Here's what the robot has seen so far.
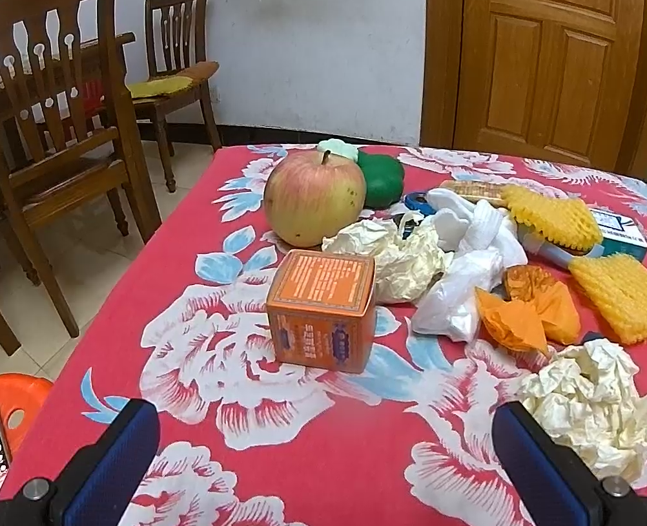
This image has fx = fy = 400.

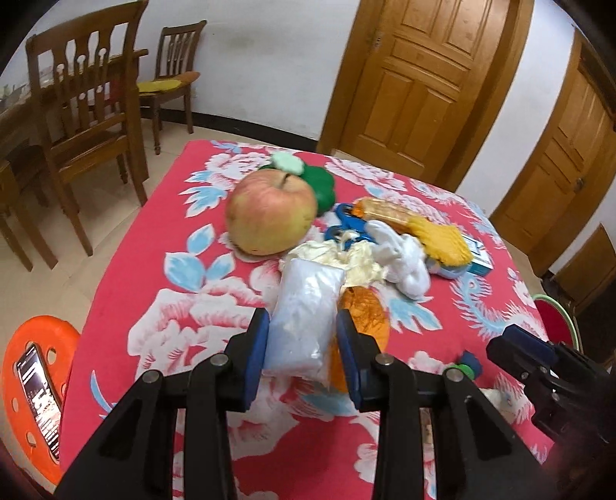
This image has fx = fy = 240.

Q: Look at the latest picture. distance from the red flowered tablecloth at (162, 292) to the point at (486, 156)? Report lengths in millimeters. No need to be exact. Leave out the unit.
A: 1665
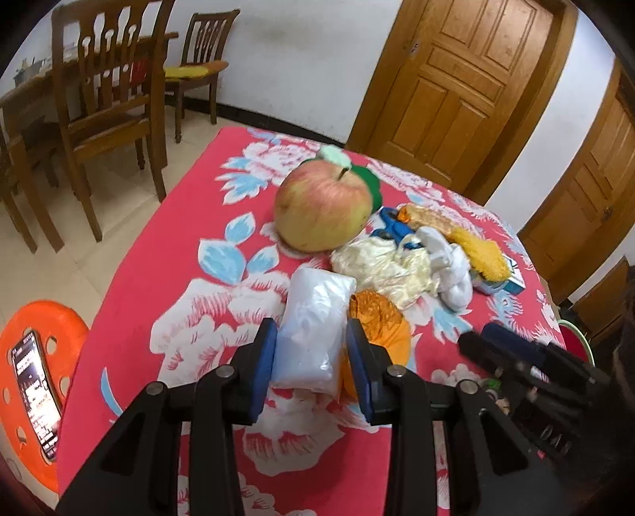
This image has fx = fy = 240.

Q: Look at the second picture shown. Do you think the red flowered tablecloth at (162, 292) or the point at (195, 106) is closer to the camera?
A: red flowered tablecloth at (162, 292)
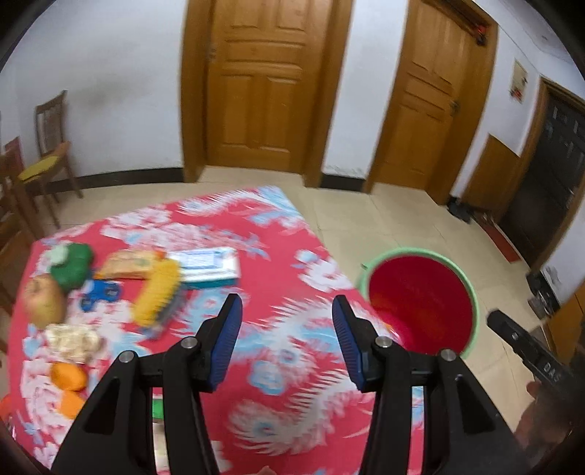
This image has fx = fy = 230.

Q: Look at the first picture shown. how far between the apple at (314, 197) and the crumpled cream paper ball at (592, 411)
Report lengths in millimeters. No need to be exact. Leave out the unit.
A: 202
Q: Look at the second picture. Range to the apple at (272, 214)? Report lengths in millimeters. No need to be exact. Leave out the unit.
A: 160
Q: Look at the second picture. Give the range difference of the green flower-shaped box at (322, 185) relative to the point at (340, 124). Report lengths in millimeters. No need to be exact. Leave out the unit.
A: -1217
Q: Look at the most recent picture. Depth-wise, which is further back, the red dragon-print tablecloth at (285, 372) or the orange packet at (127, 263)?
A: orange packet
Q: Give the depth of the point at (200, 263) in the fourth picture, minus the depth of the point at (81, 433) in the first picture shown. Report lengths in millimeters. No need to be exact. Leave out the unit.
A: 87
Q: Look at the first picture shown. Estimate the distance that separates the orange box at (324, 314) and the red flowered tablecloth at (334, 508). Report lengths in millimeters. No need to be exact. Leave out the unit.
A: 87
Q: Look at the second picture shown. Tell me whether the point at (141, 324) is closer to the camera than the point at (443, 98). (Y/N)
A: Y
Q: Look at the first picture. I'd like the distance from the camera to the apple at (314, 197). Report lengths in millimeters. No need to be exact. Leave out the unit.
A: 257
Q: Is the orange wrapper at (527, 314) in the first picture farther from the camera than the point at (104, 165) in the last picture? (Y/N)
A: N
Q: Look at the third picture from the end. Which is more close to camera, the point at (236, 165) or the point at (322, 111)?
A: point at (236, 165)
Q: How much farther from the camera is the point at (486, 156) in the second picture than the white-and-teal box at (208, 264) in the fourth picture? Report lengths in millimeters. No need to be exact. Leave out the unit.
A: 807
